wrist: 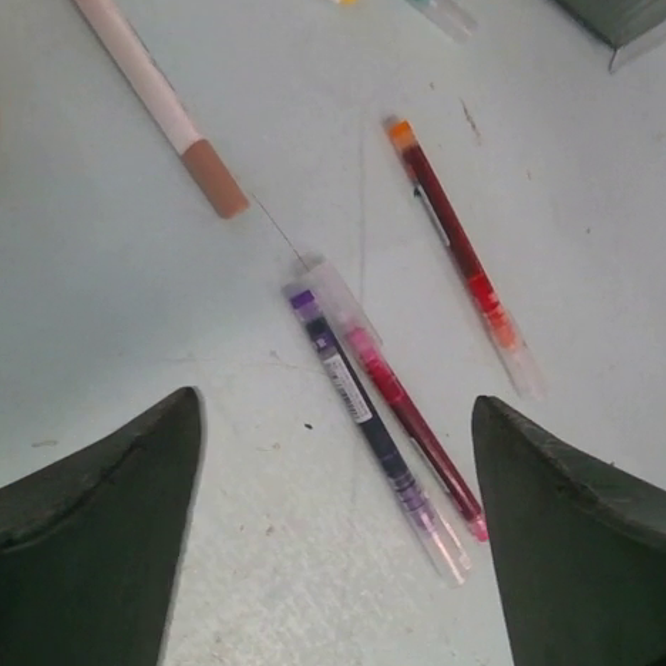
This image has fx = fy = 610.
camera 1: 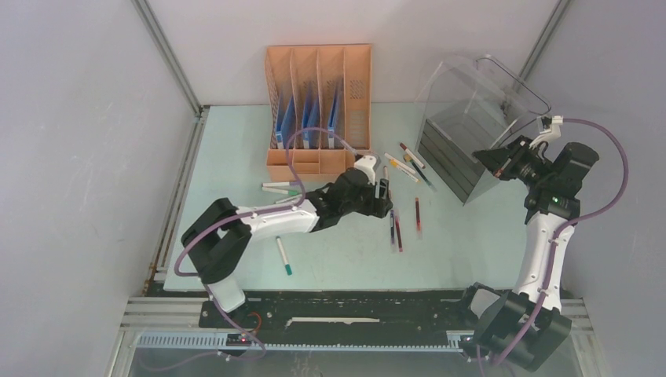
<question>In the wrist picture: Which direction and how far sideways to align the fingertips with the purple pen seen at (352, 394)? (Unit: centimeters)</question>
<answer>right 0.6 cm</answer>
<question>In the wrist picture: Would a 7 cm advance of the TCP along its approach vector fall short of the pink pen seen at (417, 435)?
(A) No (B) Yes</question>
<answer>A</answer>
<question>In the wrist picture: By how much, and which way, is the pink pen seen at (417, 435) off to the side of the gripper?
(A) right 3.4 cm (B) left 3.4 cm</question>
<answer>A</answer>
